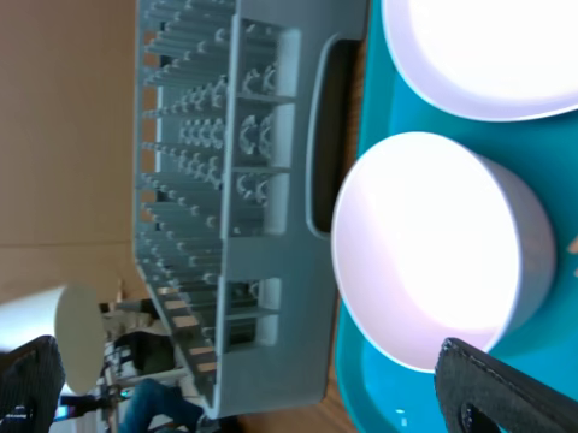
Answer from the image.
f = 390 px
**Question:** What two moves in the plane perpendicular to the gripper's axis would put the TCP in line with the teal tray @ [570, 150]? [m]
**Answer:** Right by 0.143 meters, up by 0.026 meters

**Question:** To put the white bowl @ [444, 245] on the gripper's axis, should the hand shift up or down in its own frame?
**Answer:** Down

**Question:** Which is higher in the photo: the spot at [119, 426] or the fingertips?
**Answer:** The fingertips

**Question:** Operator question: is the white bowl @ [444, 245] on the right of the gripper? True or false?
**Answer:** True

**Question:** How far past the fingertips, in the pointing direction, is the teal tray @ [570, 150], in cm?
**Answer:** 9.7 centimeters

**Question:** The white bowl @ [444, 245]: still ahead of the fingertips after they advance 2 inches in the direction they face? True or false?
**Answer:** True

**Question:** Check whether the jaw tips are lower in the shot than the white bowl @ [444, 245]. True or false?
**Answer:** True

